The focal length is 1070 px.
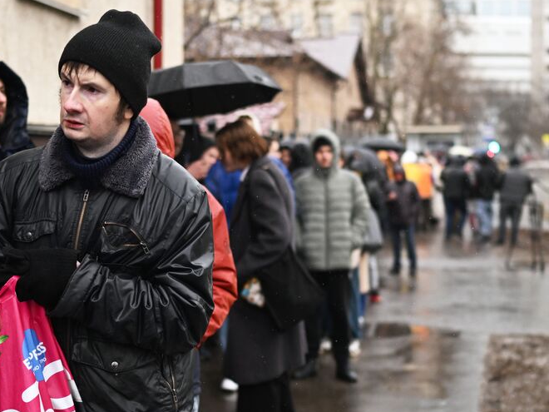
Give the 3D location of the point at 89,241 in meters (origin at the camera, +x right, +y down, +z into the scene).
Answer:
(-0.51, 0.10, 2.95)

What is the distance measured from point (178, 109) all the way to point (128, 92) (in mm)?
5146

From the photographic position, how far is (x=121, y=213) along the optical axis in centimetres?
295

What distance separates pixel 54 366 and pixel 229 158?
386 centimetres

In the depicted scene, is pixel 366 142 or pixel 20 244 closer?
pixel 20 244

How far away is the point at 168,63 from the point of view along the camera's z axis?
43.9 ft

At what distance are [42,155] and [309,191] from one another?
19.8 feet

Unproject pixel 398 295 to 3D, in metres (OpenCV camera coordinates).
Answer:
(1.76, 1.28, 15.27)

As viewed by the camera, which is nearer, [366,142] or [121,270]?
[121,270]

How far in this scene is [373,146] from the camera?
26544mm

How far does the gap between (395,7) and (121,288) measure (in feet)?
223

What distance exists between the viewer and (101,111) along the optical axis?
2.96 m

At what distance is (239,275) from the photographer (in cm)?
631

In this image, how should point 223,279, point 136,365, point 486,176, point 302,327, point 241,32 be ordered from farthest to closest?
point 241,32, point 486,176, point 302,327, point 223,279, point 136,365

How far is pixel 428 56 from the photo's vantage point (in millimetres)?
63941

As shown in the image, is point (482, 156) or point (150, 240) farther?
point (482, 156)

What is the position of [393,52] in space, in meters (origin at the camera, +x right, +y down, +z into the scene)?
(7.32, -9.51, 66.33)

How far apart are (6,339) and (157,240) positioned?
1.60 ft

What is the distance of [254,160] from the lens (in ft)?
21.3

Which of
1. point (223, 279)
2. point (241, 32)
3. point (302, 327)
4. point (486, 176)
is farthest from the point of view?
point (241, 32)

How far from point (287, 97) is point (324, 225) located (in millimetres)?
32206

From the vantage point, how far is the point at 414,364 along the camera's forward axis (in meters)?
9.90

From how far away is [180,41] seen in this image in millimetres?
13900
